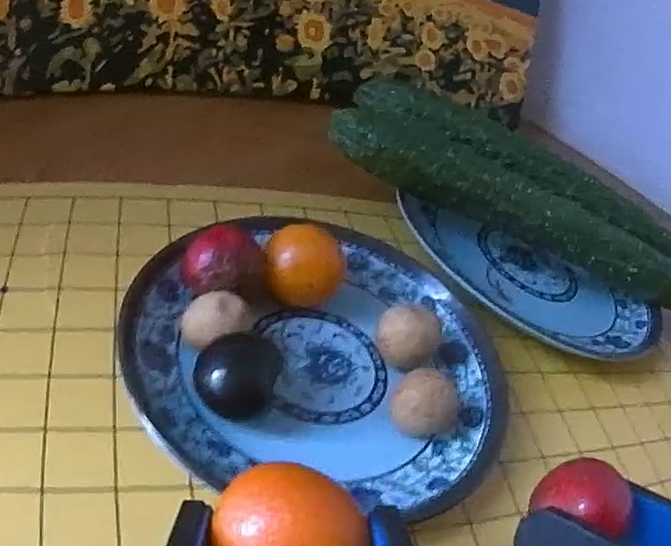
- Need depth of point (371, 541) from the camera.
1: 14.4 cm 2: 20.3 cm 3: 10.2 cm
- 3
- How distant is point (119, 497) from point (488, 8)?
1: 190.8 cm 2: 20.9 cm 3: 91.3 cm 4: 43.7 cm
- 4
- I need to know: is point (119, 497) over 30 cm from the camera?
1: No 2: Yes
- 1
